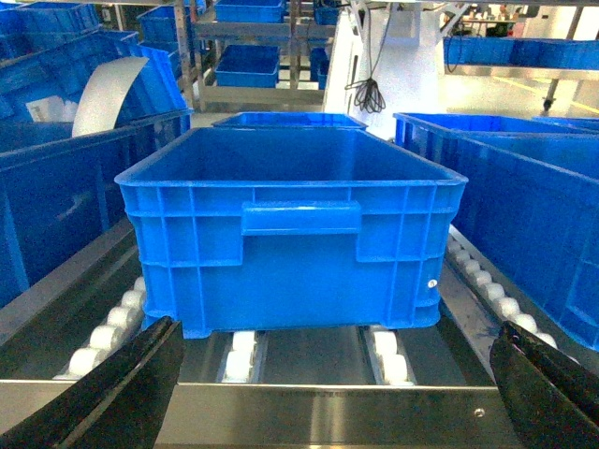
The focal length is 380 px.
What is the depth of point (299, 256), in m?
0.355
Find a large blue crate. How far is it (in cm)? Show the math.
Pixel: (298, 226)
Edges: (136, 236), (450, 220)
Size in the image = √((450 − 136)² + (236 − 220)²) = 314 px
Physical size ≈ 28.9 cm
Distance = focal length × physical size ÷ size in the image = 380 × 28.9 ÷ 314 = 35.0 cm
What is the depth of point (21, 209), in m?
0.421
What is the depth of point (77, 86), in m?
0.727
